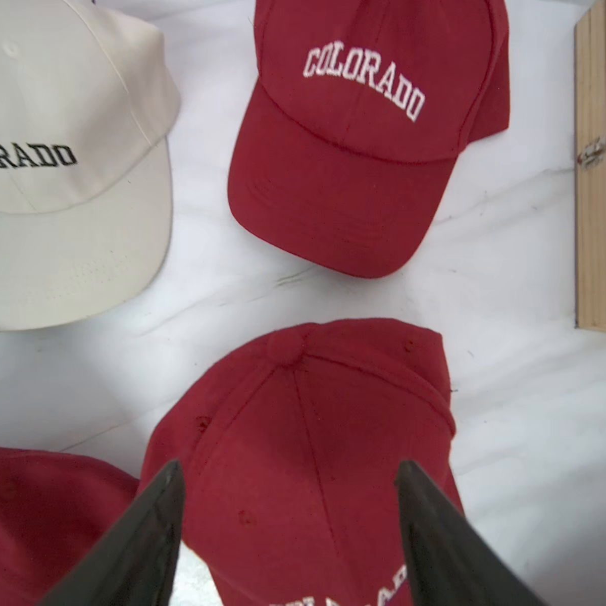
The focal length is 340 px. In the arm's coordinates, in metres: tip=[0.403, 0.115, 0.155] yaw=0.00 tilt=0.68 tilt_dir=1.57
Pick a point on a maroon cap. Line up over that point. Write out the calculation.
Maroon cap: pixel (304, 419)
Where the gripper would land: (291, 449)
Gap right in the picture ≈ 0.005 m
Gap up in the picture ≈ 0.010 m
Picture right, in the arm's axes = (cos(yaw), sin(yaw)) = (cos(0.00), sin(0.00)) = (1.000, 0.000)
Picture up, in the arm's axes = (-sin(yaw), cos(yaw)) = (0.000, 1.000)
Move = gap right · picture right + gap up · picture up = 0.005 · (1.000, 0.000) + 0.010 · (0.000, 1.000) = (0.005, 0.010) m
Goal = tip + move = (0.403, 0.115) + (0.005, 0.010) = (0.408, 0.125) m
Distance to move = √(0.005² + 0.010²) = 0.011 m
Already lined up (within 0.02 m)? 0.011 < 0.02, so yes
